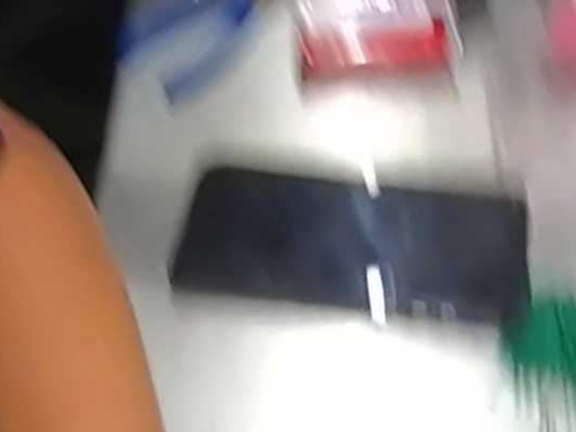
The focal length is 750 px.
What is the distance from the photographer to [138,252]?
14.38 inches

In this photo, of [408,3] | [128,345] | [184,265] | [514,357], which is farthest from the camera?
[408,3]

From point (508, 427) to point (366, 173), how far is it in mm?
138

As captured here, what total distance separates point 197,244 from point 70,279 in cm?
7.9

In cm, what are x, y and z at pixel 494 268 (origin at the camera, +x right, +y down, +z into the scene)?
(9.4, 2.4, 34.6)

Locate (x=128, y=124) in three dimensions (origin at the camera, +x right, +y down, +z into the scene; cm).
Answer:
(-8.9, -5.1, 41.8)

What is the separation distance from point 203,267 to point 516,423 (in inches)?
6.21

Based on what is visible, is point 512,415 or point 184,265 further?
point 184,265

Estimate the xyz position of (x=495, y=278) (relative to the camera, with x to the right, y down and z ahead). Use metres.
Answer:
(0.094, 0.029, 0.344)

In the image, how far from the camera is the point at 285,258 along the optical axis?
0.364m

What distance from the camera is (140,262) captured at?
36.4 cm

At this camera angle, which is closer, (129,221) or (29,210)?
(29,210)

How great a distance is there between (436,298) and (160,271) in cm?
13.1

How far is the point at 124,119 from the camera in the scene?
0.418 metres

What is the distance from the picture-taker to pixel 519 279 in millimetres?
342

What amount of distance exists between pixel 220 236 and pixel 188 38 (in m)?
0.146

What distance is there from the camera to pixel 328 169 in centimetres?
38.5

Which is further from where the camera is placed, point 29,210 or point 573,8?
point 573,8

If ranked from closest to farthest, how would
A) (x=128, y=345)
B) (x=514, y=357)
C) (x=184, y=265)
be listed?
(x=128, y=345) < (x=514, y=357) < (x=184, y=265)

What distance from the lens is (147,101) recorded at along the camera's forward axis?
0.427 meters

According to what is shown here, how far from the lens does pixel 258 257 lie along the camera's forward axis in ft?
1.199

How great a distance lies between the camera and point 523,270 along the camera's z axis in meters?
0.345

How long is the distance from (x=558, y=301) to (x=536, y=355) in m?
0.027
